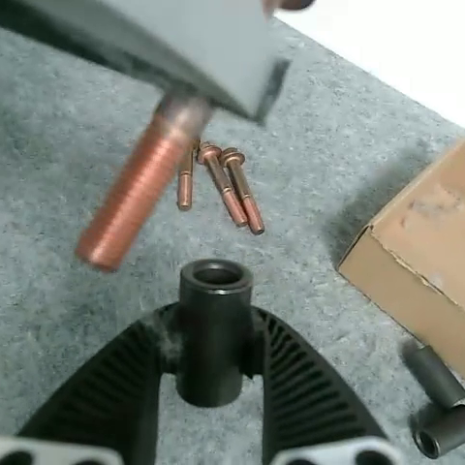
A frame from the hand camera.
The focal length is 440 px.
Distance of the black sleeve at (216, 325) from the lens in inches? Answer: 4.1 inches.
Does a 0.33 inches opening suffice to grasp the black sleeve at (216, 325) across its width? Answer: No.
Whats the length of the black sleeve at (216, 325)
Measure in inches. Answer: Somewhere around 1.5 inches.
